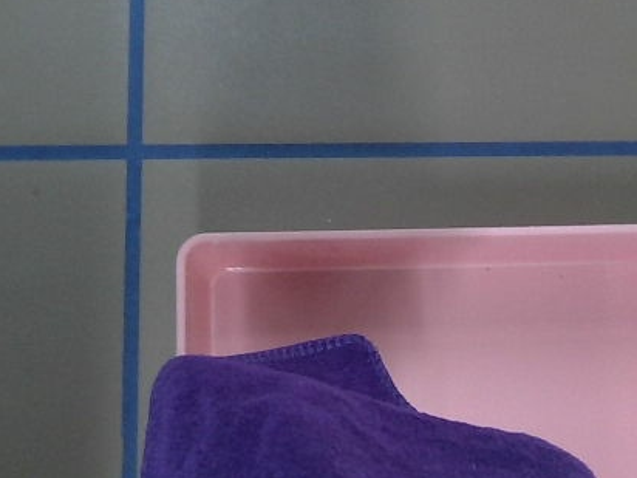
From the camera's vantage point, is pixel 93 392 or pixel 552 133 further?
pixel 552 133

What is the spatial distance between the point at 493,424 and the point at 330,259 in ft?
0.494

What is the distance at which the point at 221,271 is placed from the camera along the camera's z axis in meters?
0.458

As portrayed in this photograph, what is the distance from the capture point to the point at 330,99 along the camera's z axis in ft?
1.583

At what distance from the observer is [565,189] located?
48.8 centimetres

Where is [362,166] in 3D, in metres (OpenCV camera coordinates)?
(0.029, -0.048, 0.479)

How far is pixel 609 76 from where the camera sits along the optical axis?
0.501m

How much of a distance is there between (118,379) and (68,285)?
68mm

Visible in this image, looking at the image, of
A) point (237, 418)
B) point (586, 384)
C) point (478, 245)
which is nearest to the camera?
point (237, 418)

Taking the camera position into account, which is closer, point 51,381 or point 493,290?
point 51,381

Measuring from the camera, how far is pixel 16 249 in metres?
0.453

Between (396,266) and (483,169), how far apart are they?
0.090 metres

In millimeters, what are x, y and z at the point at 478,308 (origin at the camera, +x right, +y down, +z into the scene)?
(104, 46, 470)

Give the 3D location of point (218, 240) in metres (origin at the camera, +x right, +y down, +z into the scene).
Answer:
(-0.051, 0.001, 0.360)

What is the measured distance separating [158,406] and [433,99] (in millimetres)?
322

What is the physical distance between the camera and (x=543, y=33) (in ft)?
1.643

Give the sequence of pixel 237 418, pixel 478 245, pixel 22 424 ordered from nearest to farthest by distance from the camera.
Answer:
pixel 237 418 → pixel 478 245 → pixel 22 424

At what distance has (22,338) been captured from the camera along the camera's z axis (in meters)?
0.446

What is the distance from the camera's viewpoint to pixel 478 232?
373mm

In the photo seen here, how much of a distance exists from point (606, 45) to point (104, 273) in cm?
37.4

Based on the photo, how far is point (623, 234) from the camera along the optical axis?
0.390 meters

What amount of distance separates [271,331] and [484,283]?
0.470 feet

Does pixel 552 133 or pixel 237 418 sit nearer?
pixel 237 418
